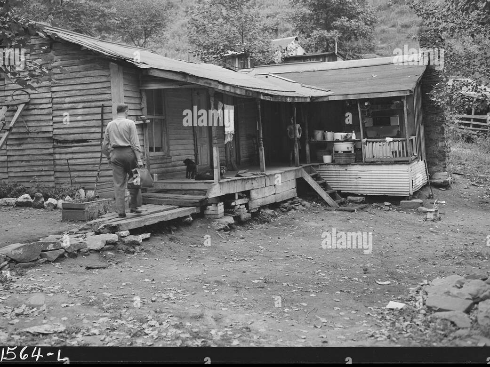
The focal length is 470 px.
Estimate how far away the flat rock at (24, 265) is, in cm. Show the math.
Edge pixels: (15, 267), (37, 263)
Real size ≈ 34.3 cm
Apparent size = √((37 - 15)² + (267 - 263)²) = 22 px
Distance = focal length × real size / apparent size = 470 × 34.3 / 22 = 732.8 cm
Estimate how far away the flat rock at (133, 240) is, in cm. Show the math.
Edge pixels: (122, 240), (142, 240)
Real size ≈ 38.4 cm
Apparent size = 142 - 122 = 20 px
Distance = focal length × real size / apparent size = 470 × 38.4 / 20 = 902.4 cm
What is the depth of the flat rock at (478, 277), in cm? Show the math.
Edge pixels: (466, 275), (488, 277)
Real size ≈ 27.3 cm
Apparent size = √((488 - 466)² + (277 - 275)²) = 22 px
Distance = focal length × real size / apparent size = 470 × 27.3 / 22 = 583.2 cm
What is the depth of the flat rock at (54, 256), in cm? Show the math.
Edge pixels: (39, 255), (65, 252)
Real size ≈ 42.1 cm
Apparent size = √((65 - 39)² + (255 - 252)²) = 26 px
Distance = focal length × real size / apparent size = 470 × 42.1 / 26 = 761.0 cm
